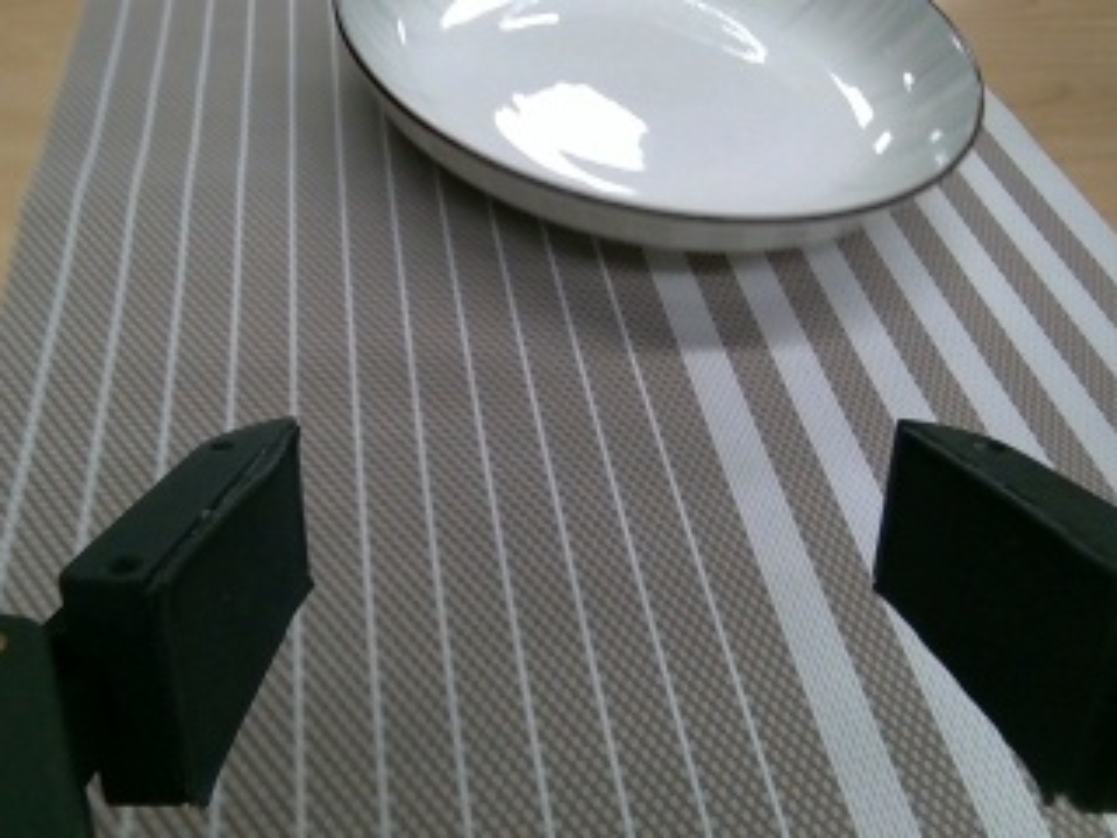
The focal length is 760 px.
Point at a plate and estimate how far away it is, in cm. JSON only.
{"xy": [661, 106], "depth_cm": 23.7}
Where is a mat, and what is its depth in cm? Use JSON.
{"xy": [486, 577], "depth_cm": 14.3}
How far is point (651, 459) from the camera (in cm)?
16.2
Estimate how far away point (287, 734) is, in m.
0.124
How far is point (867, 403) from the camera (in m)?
0.178
